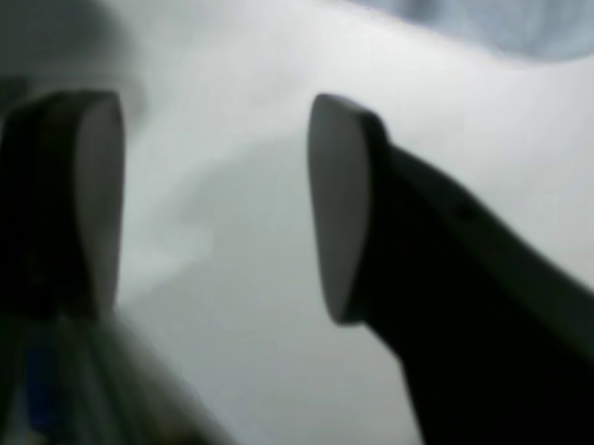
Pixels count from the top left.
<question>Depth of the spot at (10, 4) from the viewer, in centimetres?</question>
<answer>9.8 cm</answer>
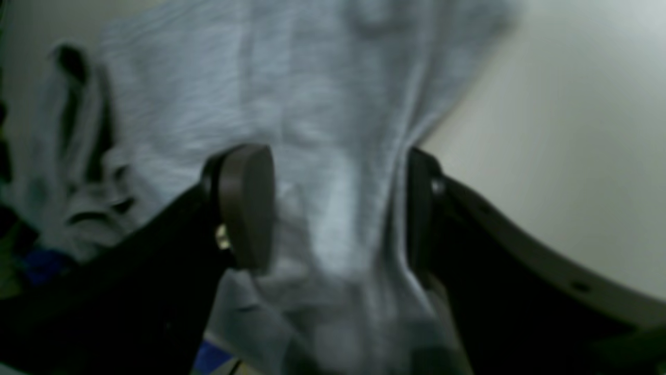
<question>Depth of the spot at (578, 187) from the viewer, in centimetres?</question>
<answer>7.7 cm</answer>
